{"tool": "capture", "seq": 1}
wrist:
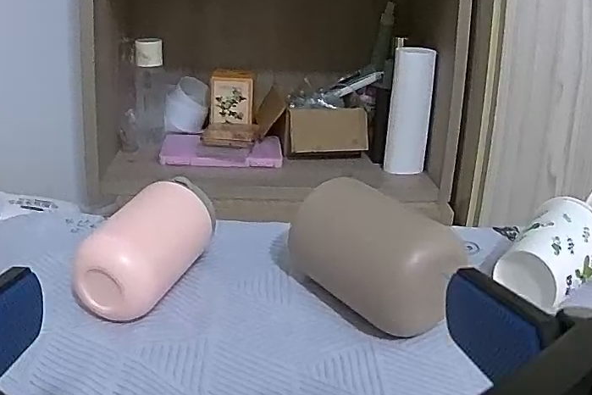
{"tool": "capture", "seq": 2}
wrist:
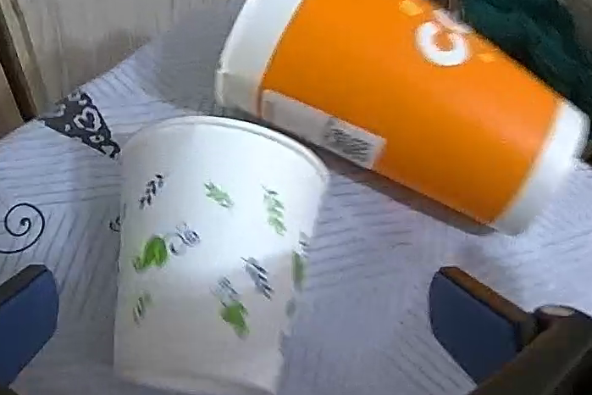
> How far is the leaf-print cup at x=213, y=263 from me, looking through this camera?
Looks like 18.1 centimetres.
